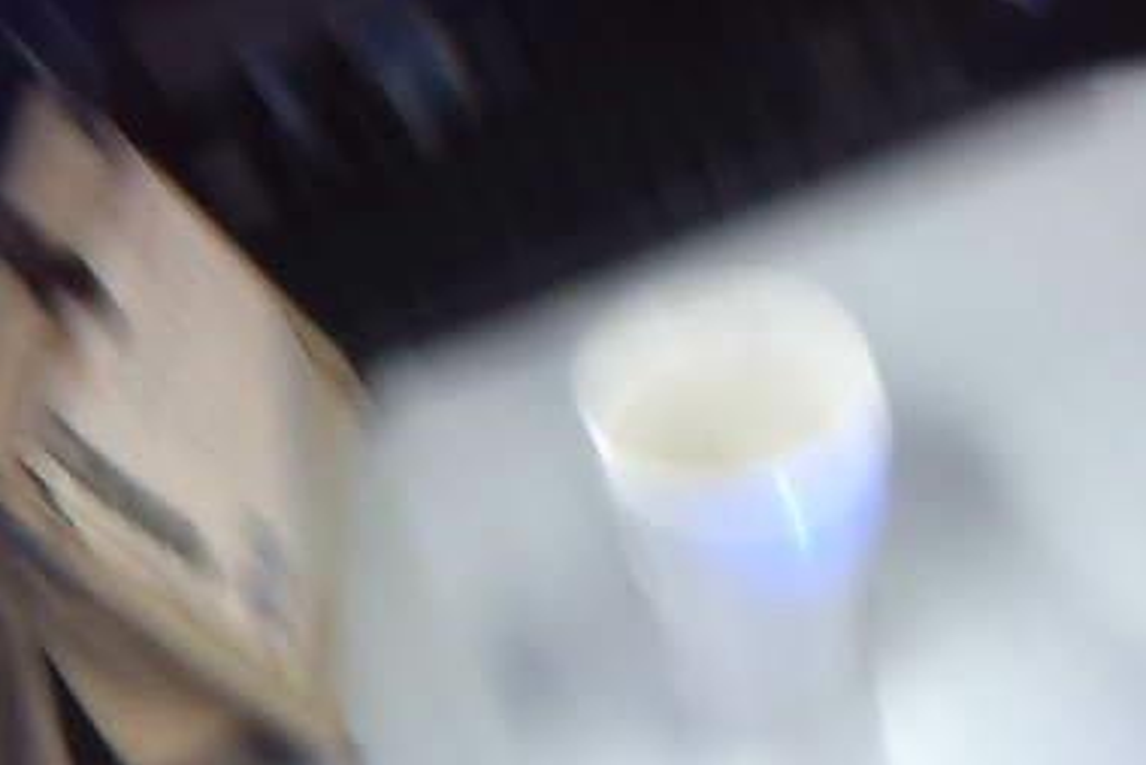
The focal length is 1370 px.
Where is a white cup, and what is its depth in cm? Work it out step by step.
Pixel: (724, 391)
Edges: (620, 533), (886, 444)
Size in the image = sqrt((886 - 620)**2 + (533 - 444)**2) = 280 px
True size ~ 7.9 cm
Distance from the camera = focal length * true size / size in the image = 1370 * 7.9 / 280 = 38.7 cm
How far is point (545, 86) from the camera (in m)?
0.65
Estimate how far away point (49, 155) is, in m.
0.44
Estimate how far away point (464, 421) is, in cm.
57.6
